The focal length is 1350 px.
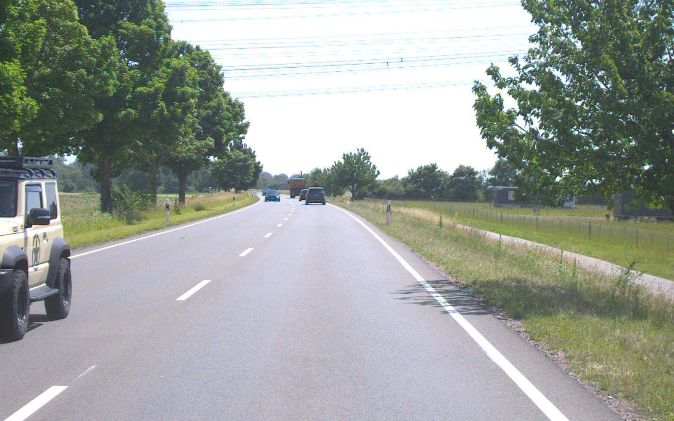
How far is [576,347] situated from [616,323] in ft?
8.60

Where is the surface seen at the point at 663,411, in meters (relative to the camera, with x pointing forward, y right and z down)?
(9.46, 2.29, 1.40)

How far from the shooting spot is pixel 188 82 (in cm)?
5782

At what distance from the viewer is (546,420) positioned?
897 centimetres

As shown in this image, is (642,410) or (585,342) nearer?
(642,410)

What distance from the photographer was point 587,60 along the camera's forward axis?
19625 mm

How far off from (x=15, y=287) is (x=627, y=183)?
11865mm

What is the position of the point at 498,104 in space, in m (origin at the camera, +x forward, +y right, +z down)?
(21.91, 2.62, -1.71)

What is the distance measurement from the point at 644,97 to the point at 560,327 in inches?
230

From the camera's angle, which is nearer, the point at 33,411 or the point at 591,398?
the point at 33,411

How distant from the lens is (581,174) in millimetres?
22467

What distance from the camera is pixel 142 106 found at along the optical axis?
55.0 meters

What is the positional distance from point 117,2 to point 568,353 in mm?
47885

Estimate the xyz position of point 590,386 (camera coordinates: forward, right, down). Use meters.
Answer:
(10.62, 2.00, 1.38)

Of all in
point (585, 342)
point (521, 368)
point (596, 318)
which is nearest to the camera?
point (521, 368)

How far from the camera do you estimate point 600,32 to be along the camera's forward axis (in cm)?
2003

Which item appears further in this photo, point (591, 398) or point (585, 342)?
point (585, 342)

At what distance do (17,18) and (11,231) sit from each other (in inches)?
561

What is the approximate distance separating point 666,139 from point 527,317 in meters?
4.17

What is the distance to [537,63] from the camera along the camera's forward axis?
21.3 meters

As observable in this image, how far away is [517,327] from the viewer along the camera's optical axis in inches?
589

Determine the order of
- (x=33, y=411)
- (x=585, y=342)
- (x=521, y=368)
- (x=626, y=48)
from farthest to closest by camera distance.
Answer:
(x=626, y=48)
(x=585, y=342)
(x=521, y=368)
(x=33, y=411)

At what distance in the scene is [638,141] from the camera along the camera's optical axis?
74.8ft
